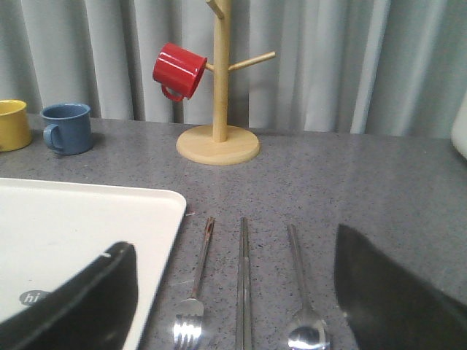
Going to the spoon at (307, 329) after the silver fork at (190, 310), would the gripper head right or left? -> right
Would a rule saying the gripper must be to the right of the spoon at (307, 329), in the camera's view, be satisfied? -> no
